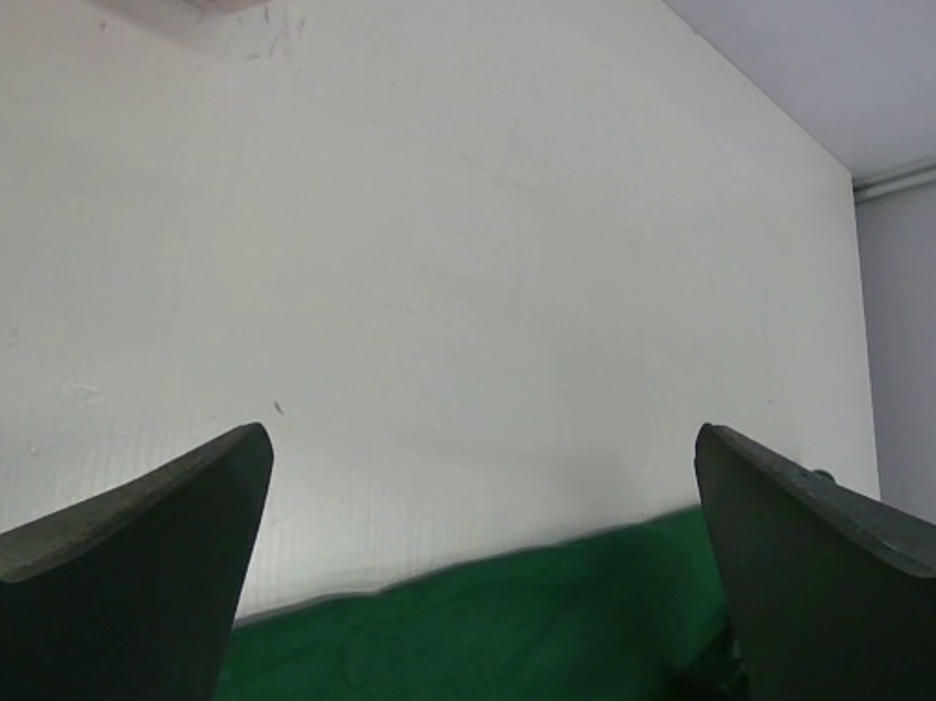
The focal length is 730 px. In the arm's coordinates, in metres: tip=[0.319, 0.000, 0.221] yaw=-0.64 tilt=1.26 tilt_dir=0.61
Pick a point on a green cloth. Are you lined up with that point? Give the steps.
Green cloth: at (513, 670)
Where the gripper would land if lowered straight down: (133, 487)
Offset right in the image ≈ 0.212 m
Offset up in the image ≈ -0.091 m
Image right, in the arm's axes = (cos(yaw), sin(yaw)) = (cos(-0.64), sin(-0.64)) = (0.802, -0.597)
Image up, in the arm's axes = (-sin(yaw), cos(yaw)) = (0.597, 0.802)
Move = offset right × image right + offset up × image up = 0.212 × (0.802, -0.597) + (-0.091) × (0.597, 0.802) = (0.116, -0.200) m
Target = tip + move = (0.319, 0.000) + (0.116, -0.200) = (0.435, -0.200) m
Length of the move = √(0.116² + (-0.200)²) = 0.231 m
Lined up (within 0.02 m)? 0.231 ≥ 0.02, so no
